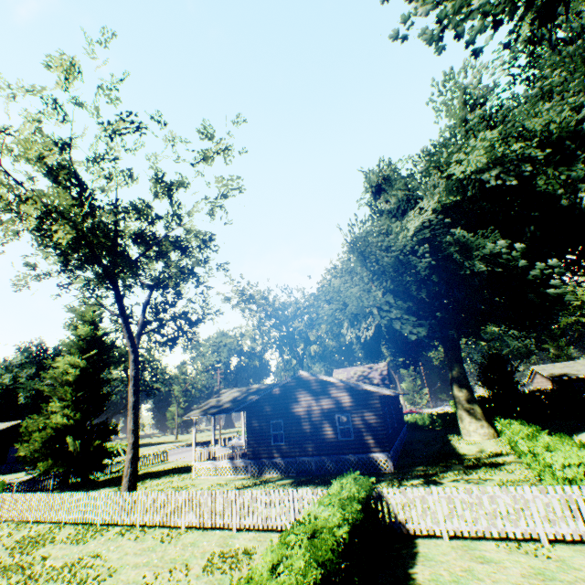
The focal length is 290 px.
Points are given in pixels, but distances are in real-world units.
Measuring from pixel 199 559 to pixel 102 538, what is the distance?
18.3 ft

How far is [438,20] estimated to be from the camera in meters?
6.65

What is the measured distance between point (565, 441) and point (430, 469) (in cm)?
896

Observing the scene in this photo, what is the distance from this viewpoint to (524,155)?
17906 millimetres

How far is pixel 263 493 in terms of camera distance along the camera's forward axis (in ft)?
37.2

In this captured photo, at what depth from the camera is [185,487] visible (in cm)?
1969

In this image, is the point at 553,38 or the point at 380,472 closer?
the point at 553,38

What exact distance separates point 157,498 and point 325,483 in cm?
904

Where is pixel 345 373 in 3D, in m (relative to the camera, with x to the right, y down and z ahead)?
(11.20, 17.24, 62.34)

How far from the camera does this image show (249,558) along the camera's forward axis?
9062mm

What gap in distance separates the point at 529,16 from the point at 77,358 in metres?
43.5

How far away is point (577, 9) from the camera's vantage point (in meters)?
18.5

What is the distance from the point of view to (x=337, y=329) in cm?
4509

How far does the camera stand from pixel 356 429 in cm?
1934

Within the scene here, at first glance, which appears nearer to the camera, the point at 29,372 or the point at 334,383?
the point at 334,383

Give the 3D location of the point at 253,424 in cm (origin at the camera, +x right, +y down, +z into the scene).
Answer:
(-294, 1000, 2216)

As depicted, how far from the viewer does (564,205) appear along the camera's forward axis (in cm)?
1898

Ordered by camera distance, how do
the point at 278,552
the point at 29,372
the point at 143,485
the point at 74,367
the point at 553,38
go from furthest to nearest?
the point at 29,372, the point at 74,367, the point at 143,485, the point at 553,38, the point at 278,552

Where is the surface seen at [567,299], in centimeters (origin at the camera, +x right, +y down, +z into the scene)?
(1495, 37, 1592)

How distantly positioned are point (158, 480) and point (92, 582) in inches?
669

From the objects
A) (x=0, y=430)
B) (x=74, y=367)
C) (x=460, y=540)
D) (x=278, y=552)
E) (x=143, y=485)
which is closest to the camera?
(x=278, y=552)

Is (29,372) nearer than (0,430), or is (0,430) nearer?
(0,430)

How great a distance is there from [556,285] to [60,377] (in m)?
37.0
